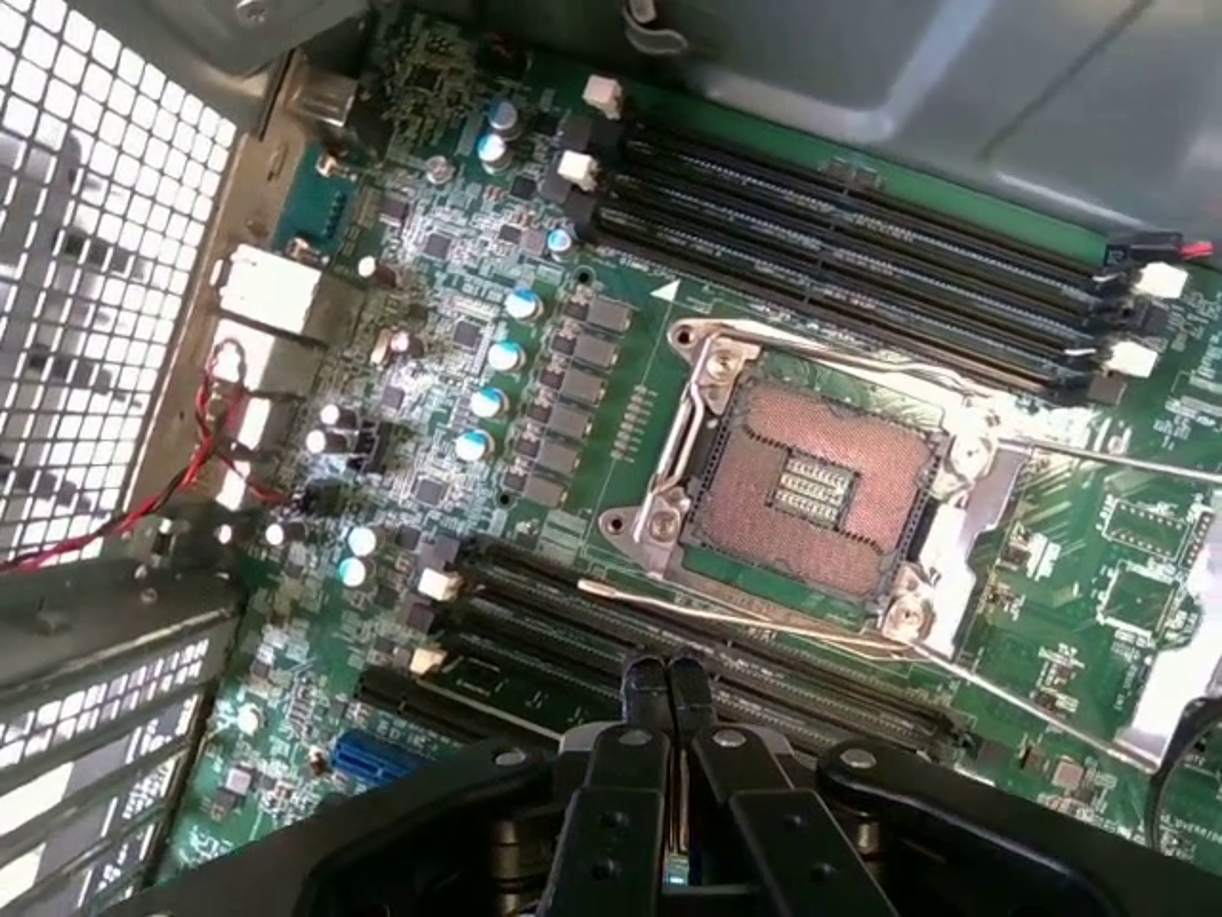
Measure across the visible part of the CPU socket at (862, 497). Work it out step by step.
Actual size ≈ 8.4 cm
Edges: (672, 426), (974, 539)
Apparent size = √((974 − 672)² + (539 − 426)²) = 322 px
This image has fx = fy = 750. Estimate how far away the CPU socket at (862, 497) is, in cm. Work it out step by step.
Depth = focal length × actual size ÷ apparent size = 750 × 8.4 ÷ 322 = 19.6 cm
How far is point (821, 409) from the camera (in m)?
0.204
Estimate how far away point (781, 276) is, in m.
0.205
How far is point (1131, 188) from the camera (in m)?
0.176
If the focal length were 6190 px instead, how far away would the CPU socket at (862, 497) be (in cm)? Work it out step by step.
Depth = focal length × actual size ÷ apparent size = 6190 × 8.4 ÷ 322 = 161.5 cm
